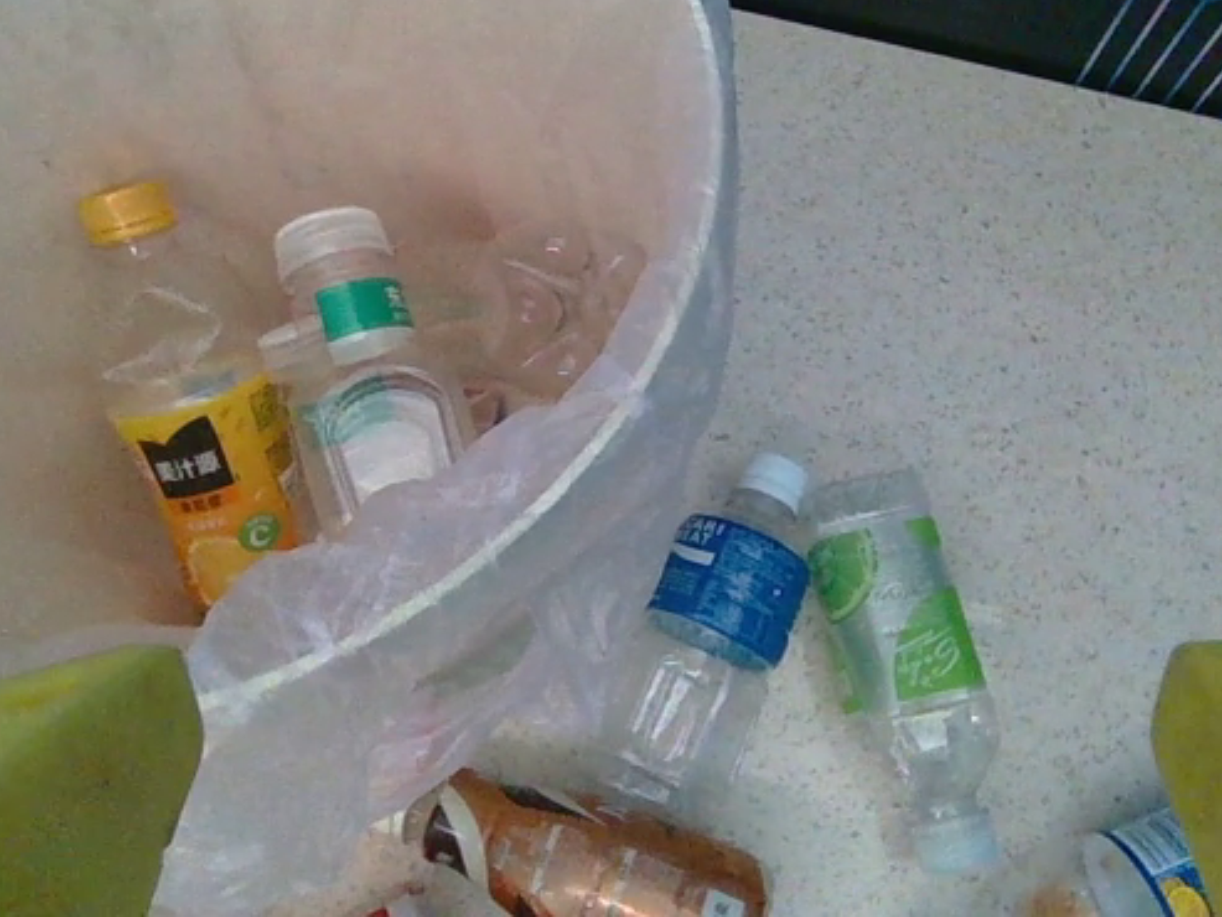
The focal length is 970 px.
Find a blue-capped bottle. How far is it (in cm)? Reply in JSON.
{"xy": [707, 650], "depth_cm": 39.9}
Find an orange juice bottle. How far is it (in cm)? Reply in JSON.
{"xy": [194, 402], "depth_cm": 35.9}
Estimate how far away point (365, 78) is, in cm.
36.8
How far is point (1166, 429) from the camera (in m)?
0.507
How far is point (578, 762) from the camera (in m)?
0.422
